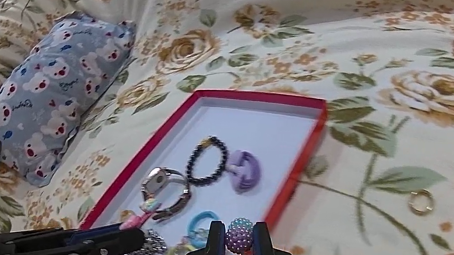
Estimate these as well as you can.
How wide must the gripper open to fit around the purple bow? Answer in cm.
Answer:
3.3cm
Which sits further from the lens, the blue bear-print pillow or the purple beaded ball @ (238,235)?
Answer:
the blue bear-print pillow
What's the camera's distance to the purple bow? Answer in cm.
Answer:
29.0cm
